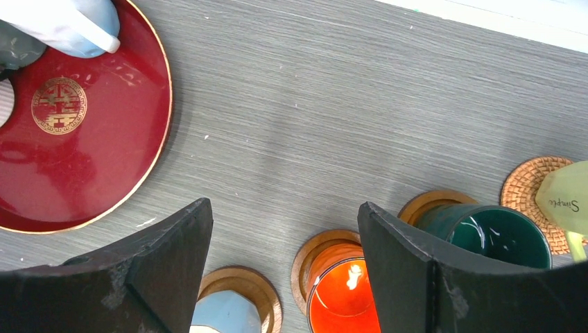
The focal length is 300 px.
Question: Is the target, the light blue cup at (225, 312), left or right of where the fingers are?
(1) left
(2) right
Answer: 1

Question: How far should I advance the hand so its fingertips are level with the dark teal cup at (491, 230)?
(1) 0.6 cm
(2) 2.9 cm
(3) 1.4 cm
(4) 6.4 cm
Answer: 4

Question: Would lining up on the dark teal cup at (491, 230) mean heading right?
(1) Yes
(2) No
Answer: 1

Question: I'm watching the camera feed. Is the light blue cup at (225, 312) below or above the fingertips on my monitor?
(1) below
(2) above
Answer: 1

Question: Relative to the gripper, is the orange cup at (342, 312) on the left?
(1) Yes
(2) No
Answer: 2

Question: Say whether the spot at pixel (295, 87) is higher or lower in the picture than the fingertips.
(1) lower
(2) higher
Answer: 2

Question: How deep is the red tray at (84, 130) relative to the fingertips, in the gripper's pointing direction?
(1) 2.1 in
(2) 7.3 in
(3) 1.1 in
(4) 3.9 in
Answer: 2

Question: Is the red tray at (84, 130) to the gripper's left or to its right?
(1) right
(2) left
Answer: 2

